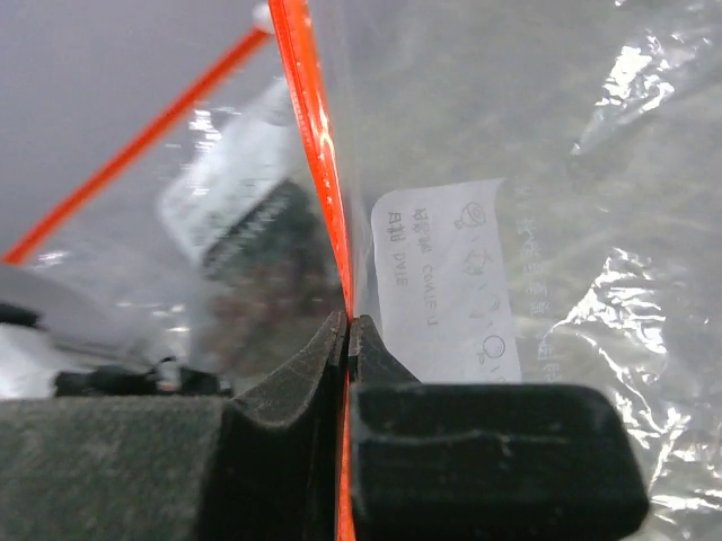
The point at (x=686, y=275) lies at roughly 218 mm from the camera.
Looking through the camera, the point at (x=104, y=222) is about 325 mm away.
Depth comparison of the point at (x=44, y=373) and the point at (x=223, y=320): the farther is the point at (x=44, y=373).
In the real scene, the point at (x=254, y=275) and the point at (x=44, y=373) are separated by 253 mm, point to point.
